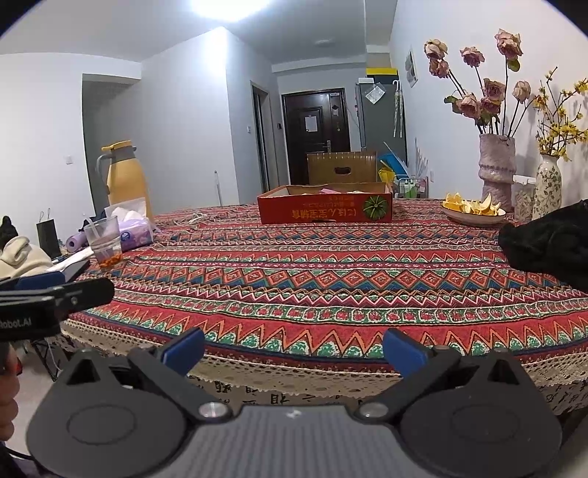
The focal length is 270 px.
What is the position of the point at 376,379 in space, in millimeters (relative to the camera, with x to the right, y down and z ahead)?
(67, 95, 207)

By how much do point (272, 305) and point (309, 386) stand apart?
11.5 centimetres

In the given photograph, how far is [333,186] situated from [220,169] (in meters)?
2.54

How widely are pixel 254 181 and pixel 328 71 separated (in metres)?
2.63

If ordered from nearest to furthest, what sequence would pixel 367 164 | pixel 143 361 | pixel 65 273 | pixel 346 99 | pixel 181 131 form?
pixel 143 361
pixel 65 273
pixel 367 164
pixel 181 131
pixel 346 99

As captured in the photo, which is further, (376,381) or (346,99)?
(346,99)

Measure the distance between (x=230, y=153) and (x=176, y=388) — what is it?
3.17 meters

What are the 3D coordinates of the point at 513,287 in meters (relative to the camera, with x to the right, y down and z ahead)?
(0.288, 0.029, 0.277)

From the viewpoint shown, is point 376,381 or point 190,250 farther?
point 190,250

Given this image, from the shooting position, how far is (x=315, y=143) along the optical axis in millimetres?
4612

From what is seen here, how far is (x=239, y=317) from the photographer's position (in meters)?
0.29

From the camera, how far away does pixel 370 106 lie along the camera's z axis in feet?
8.95

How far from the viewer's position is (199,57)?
7.957 feet

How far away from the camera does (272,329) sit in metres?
0.27

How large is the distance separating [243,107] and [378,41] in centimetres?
209.4

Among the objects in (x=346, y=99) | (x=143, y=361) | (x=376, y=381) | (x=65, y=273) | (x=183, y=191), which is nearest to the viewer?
(x=143, y=361)

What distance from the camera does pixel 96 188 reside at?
348.4cm

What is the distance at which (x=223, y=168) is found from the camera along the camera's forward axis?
2953 mm

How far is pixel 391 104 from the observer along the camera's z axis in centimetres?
265.6

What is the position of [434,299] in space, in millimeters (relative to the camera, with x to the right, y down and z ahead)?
(159, 39, 284)

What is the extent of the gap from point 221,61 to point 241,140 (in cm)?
105.2

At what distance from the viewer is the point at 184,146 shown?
2.93 meters

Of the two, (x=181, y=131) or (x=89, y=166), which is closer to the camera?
(x=181, y=131)
